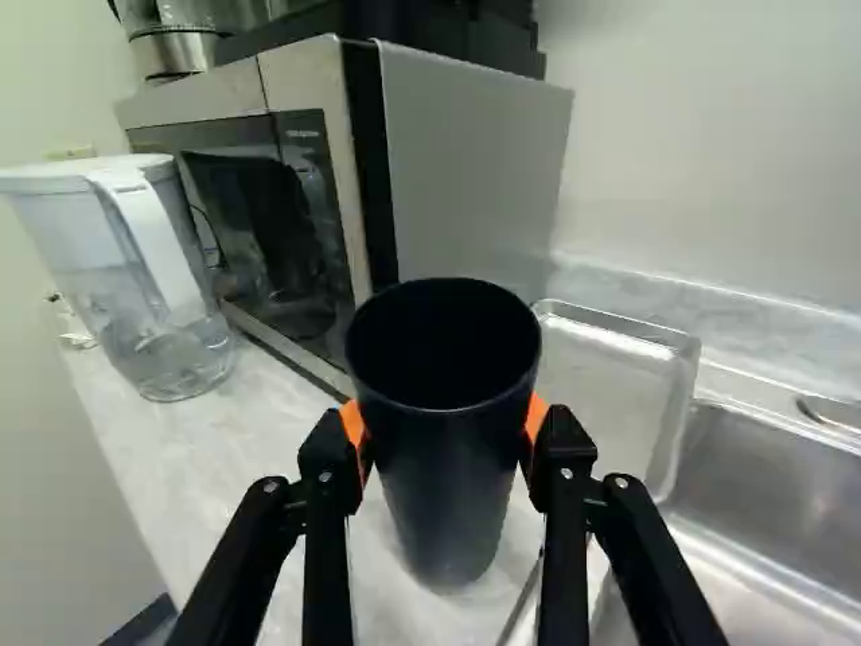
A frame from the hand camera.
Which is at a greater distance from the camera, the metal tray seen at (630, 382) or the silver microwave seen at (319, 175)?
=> metal tray
